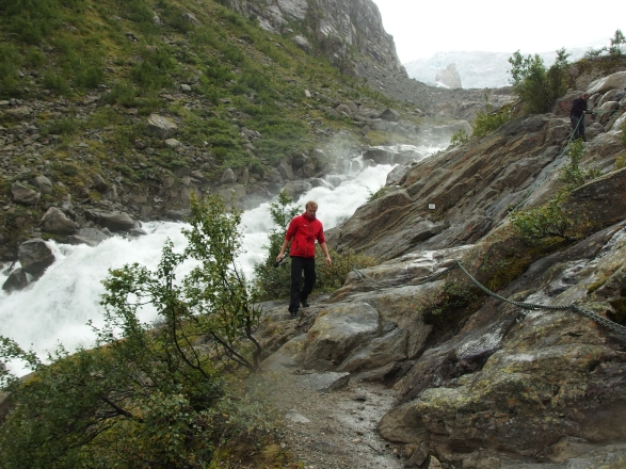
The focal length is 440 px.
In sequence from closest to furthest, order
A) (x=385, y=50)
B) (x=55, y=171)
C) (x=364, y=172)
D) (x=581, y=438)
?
(x=581, y=438), (x=55, y=171), (x=364, y=172), (x=385, y=50)

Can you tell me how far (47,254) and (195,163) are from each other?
8.72 meters

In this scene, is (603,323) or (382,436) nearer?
(603,323)

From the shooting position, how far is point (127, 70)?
84.3ft

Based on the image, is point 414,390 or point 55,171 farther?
point 55,171

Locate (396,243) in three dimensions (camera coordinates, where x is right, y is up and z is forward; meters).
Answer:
(2.15, -0.23, 11.15)

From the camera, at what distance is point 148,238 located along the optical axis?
1669 centimetres

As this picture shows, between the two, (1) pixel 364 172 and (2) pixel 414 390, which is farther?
(1) pixel 364 172

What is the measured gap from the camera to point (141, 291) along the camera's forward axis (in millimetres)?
4723

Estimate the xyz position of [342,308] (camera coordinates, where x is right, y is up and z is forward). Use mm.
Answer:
(474, -1168, 6841)

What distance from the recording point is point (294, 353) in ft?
20.8

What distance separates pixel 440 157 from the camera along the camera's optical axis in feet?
50.0

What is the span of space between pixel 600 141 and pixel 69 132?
20175 mm

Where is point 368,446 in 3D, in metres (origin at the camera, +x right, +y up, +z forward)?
(0.51, -1.93, 3.96)

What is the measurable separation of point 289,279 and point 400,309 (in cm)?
438

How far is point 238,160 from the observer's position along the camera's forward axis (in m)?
22.4

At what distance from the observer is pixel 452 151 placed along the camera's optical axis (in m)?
14.9

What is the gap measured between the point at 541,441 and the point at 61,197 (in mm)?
17741

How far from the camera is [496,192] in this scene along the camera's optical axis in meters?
11.2

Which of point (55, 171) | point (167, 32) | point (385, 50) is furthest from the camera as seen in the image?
point (385, 50)

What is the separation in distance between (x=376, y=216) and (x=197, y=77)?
66.8 ft

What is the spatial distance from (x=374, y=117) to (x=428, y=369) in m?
31.1

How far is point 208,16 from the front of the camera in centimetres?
3733
